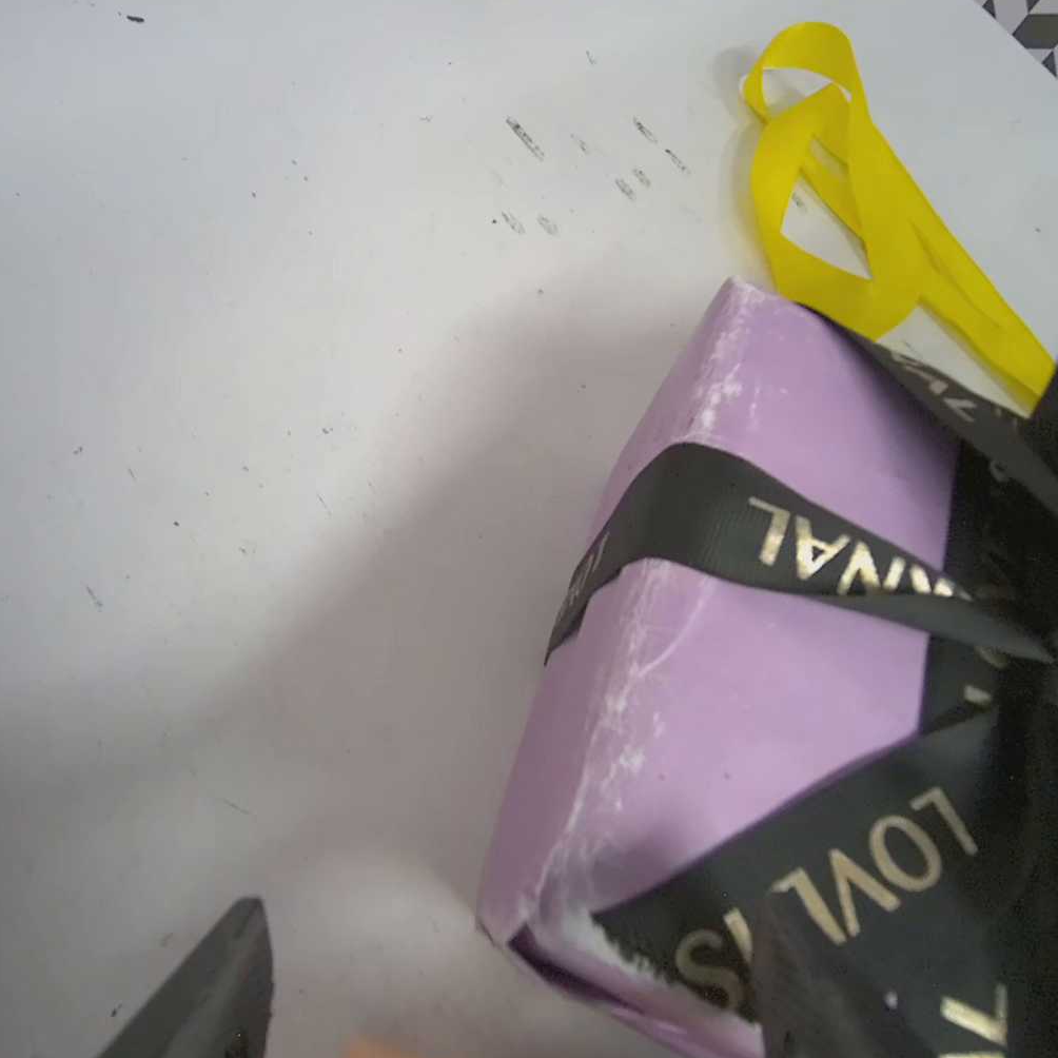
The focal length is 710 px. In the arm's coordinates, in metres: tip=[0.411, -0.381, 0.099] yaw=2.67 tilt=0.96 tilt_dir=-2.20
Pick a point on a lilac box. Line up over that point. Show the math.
Lilac box: pixel (716, 694)
Where the gripper would land: (394, 897)
Offset right in the image ~ 0.043 m
Offset up in the image ~ 0.029 m
Image right, in the arm's axes = (cos(yaw), sin(yaw)) = (cos(2.67), sin(2.67)) = (-0.891, 0.454)
Image up, in the arm's axes = (-sin(yaw), cos(yaw)) = (-0.454, -0.891)
Move = offset right * image right + offset up * image up = 0.043 * (-0.891, 0.454) + 0.029 * (-0.454, -0.891) = (-0.051, -0.006) m
Target = tip + move = (0.411, -0.381) + (-0.051, -0.006) = (0.360, -0.387) m
Distance to move = sqrt((-0.051)**2 + (-0.006)**2) = 0.051 m
Lined up before the move (within 0.02 m)? 0.051 >= 0.02, so no
